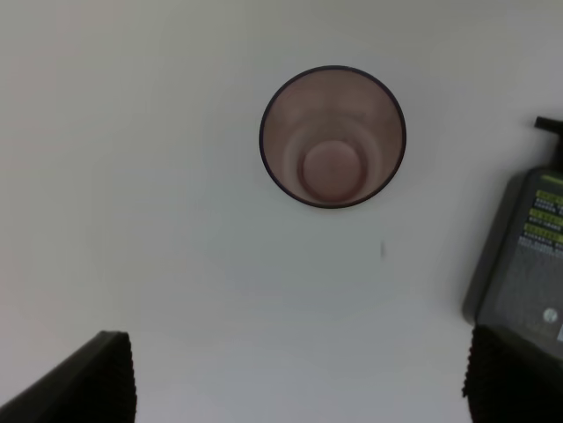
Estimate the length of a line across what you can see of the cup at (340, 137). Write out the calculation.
Real span ≈ 6.9 cm
Edges: (259, 137), (405, 137)
Span in pixels = 405 - 259 = 146 px
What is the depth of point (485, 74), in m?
0.344
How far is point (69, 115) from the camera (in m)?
0.366
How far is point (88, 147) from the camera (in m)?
0.364
